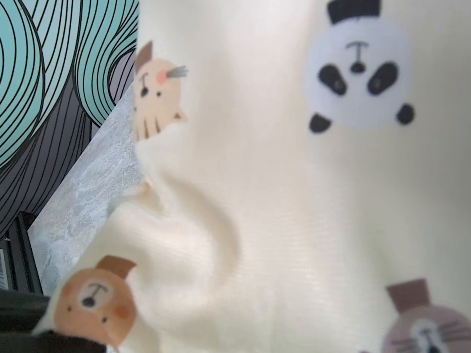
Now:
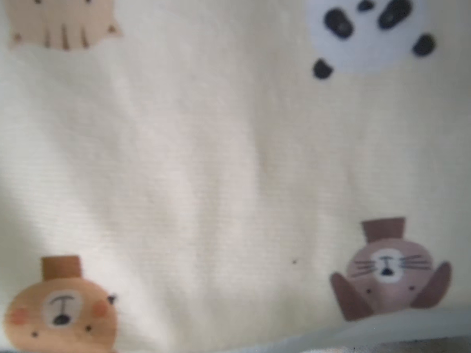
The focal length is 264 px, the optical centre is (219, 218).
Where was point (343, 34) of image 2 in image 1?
moved
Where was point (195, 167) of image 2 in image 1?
out of view
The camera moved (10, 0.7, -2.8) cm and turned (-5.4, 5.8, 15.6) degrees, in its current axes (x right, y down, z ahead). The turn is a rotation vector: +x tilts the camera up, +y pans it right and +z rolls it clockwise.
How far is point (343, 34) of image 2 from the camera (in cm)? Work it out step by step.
In image 1: it moved, so can't triangulate
Estimated depth ~ 7.3 cm
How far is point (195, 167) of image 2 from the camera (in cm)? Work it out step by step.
In image 1: out of view, so can't triangulate
Estimated depth ~ 6.9 cm
